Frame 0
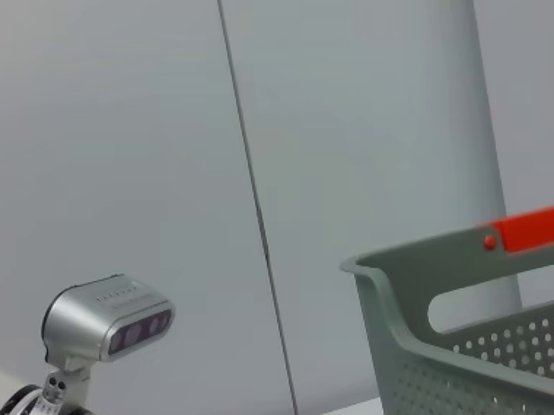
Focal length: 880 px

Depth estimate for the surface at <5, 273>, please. 78.0 cm
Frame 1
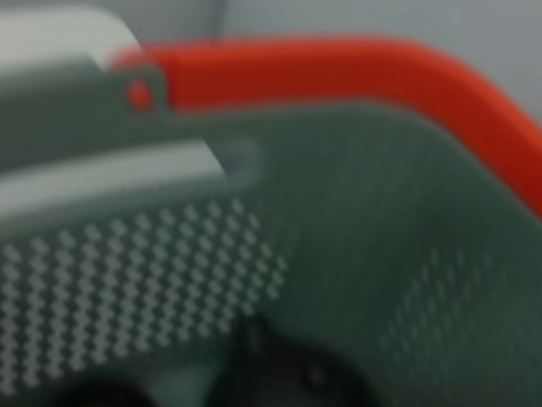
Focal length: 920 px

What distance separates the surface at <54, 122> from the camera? 29.8 cm
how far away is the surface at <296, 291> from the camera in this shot 42.2 cm
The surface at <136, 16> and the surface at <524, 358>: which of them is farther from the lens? the surface at <136, 16>
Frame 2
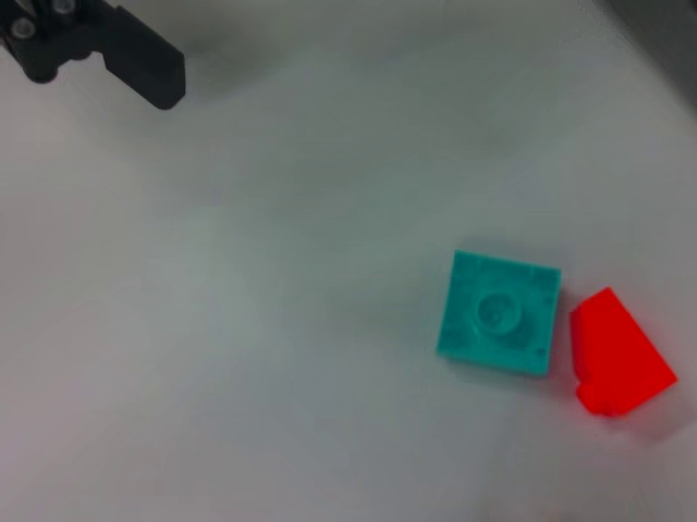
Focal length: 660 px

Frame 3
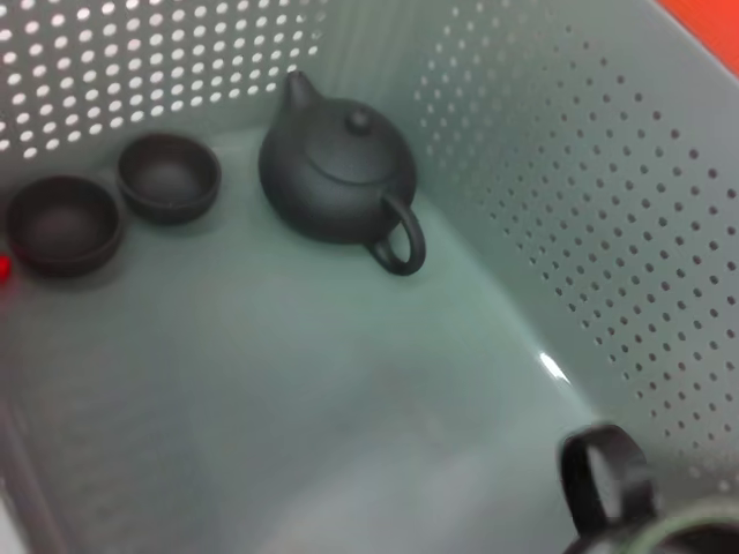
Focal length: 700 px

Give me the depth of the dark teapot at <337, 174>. 33.0 cm
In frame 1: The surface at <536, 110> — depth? 43.5 cm
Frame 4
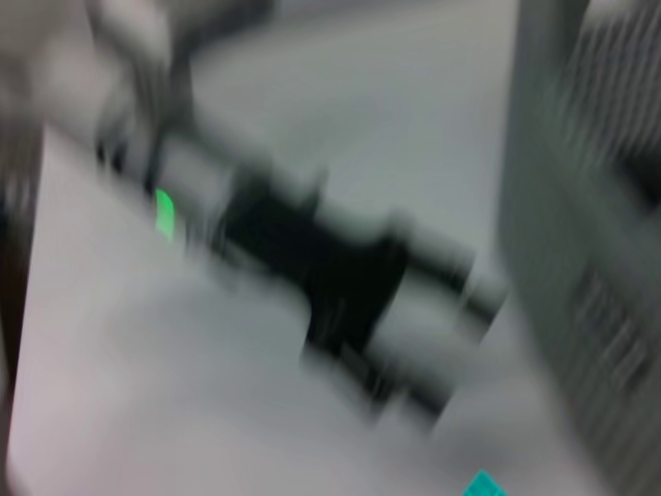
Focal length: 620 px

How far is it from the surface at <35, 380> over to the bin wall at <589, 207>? 34.9 cm
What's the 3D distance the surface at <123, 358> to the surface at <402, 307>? 18.5 cm
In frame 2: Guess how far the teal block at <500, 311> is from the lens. 20.3 cm
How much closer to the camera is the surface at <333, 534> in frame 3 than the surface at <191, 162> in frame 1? 10.5 cm
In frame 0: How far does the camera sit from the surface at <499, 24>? 87.0 cm
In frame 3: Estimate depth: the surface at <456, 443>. 32.4 cm
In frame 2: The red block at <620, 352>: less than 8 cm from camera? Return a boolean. false
